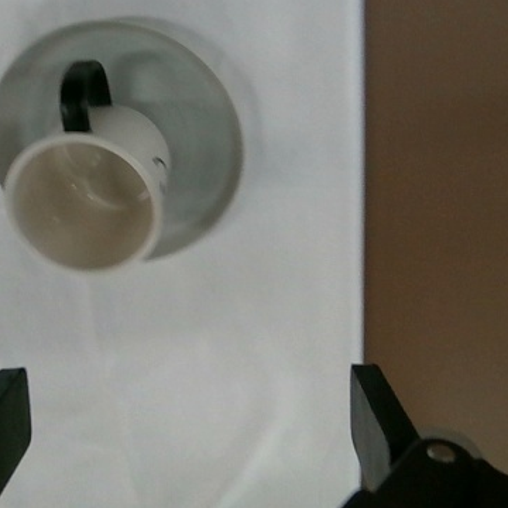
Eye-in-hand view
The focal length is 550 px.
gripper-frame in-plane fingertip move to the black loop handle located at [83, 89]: Left 0.070 m / up 0.092 m
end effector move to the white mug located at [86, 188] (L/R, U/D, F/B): Left 0.091 m / up 0.023 m / forward 0.248 m
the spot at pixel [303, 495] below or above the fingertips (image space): Below
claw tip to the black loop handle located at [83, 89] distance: 0.203 m
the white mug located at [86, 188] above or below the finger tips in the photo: Above
